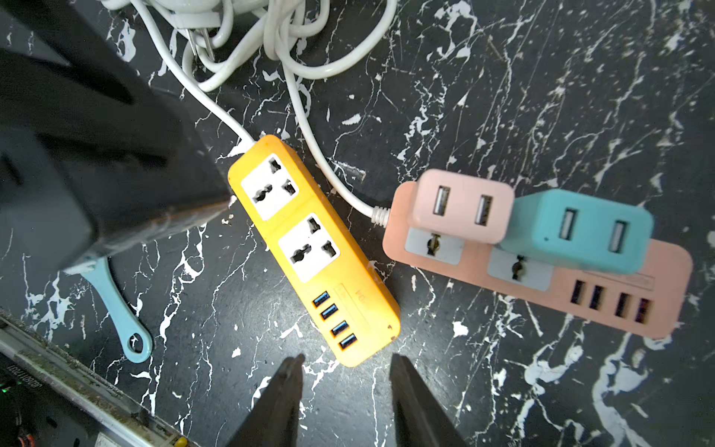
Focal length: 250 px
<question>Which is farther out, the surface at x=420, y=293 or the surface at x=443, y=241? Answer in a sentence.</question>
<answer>Out of the surface at x=420, y=293 and the surface at x=443, y=241, the one further from the camera is the surface at x=420, y=293.</answer>
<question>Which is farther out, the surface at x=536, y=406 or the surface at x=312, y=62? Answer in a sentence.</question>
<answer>Out of the surface at x=536, y=406 and the surface at x=312, y=62, the one further from the camera is the surface at x=312, y=62.</answer>
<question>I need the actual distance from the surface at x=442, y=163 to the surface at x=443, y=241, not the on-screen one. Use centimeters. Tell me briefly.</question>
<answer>The surface at x=442, y=163 and the surface at x=443, y=241 are 6.2cm apart.</answer>
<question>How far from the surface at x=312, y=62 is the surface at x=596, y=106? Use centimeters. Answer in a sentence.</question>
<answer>As the crow flies, the surface at x=596, y=106 to the surface at x=312, y=62 is 20.7cm.</answer>
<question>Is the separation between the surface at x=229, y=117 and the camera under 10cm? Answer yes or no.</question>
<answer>no</answer>
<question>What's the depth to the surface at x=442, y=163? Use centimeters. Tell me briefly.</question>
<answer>Measured from the camera, the surface at x=442, y=163 is 18.7cm away.</answer>
